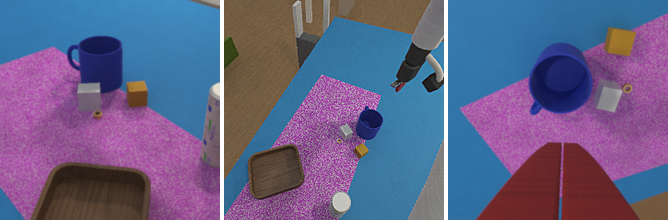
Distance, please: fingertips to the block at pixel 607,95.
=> 26.2 cm
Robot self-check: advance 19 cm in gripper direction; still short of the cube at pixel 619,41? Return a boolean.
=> true
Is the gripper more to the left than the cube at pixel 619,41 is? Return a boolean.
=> true
